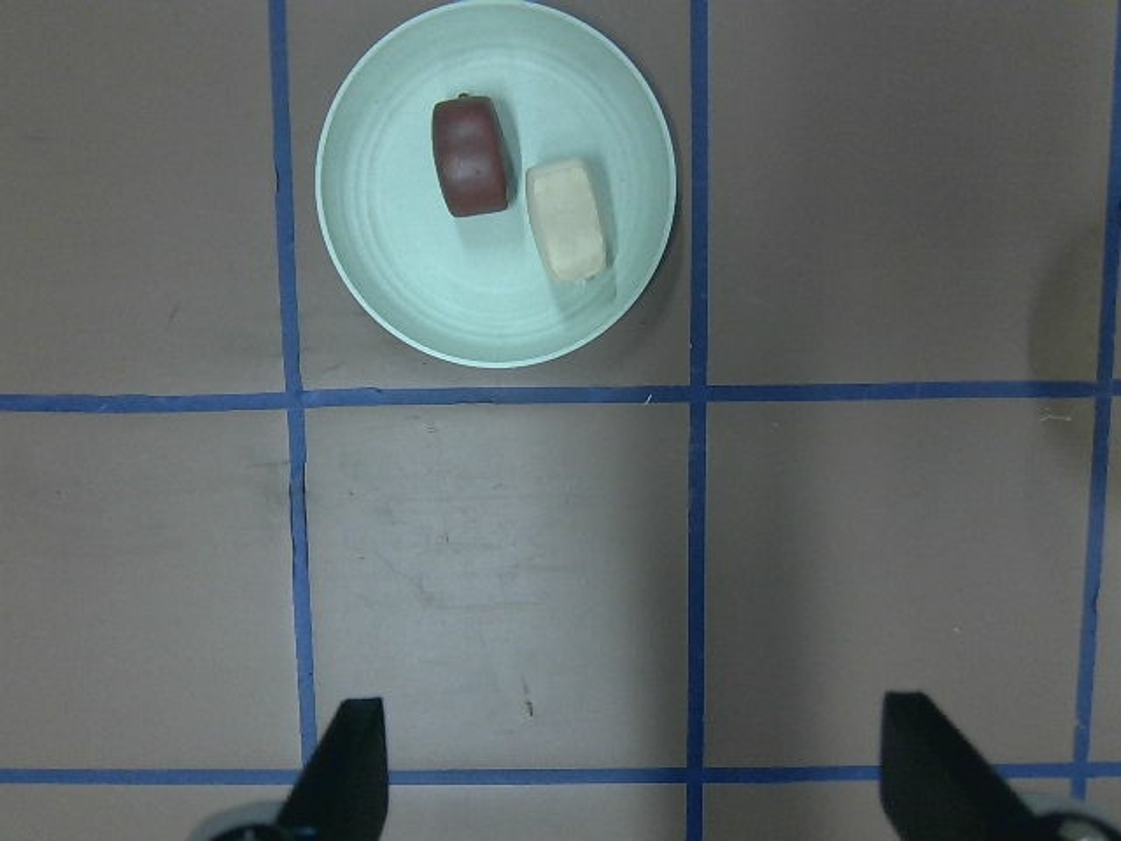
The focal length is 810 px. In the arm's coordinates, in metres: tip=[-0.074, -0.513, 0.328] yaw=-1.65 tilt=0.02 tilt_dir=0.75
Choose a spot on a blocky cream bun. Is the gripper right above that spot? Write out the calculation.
Blocky cream bun: pixel (570, 218)
Going straight down, the gripper lands at: (595, 469)
Gap right in the image ≈ -0.014 m
Gap up in the image ≈ 0.142 m
Image right, in the arm's axes = (cos(yaw), sin(yaw)) = (cos(-1.65), sin(-1.65)) = (-0.079, -0.997)
Image up, in the arm's axes = (-sin(yaw), cos(yaw)) = (0.997, -0.079)
Move = gap right × image right + gap up × image up = -0.014 × (-0.079, -0.997) + 0.142 × (0.997, -0.079) = (0.143, 0.003) m
Goal = tip + move = (-0.074, -0.513) + (0.143, 0.003) = (0.069, -0.510) m
Distance to move = √(0.143² + 0.003²) = 0.143 m
Lined up (within 0.02 m)? 0.143 ≥ 0.02, so no
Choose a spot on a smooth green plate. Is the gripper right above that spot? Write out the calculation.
Smooth green plate: pixel (377, 263)
Going straight down, the gripper lands at: (595, 469)
Gap right in the image ≈ -0.127 m
Gap up in the image ≈ 0.123 m
Image right, in the arm's axes = (cos(yaw), sin(yaw)) = (cos(-1.65), sin(-1.65)) = (-0.079, -0.997)
Image up, in the arm's axes = (-sin(yaw), cos(yaw)) = (0.997, -0.079)
Move = gap right × image right + gap up × image up = -0.127 × (-0.079, -0.997) + 0.123 × (0.997, -0.079) = (0.133, 0.117) m
Goal = tip + move = (-0.074, -0.513) + (0.133, 0.117) = (0.059, -0.396) m
Distance to move = √(0.133² + 0.117²) = 0.177 m
Lined up (within 0.02 m)? 0.177 ≥ 0.02, so no
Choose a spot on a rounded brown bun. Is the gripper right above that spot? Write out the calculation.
Rounded brown bun: pixel (470, 156)
Going straight down, the gripper lands at: (595, 469)
Gap right in the image ≈ -0.067 m
Gap up in the image ≈ 0.175 m
Image right, in the arm's axes = (cos(yaw), sin(yaw)) = (cos(-1.65), sin(-1.65)) = (-0.079, -0.997)
Image up, in the arm's axes = (-sin(yaw), cos(yaw)) = (0.997, -0.079)
Move = gap right × image right + gap up × image up = -0.067 × (-0.079, -0.997) + 0.175 × (0.997, -0.079) = (0.180, 0.053) m
Goal = tip + move = (-0.074, -0.513) + (0.180, 0.053) = (0.106, -0.460) m
Distance to move = √(0.180² + 0.053²) = 0.188 m
Lined up (within 0.02 m)? 0.188 ≥ 0.02, so no
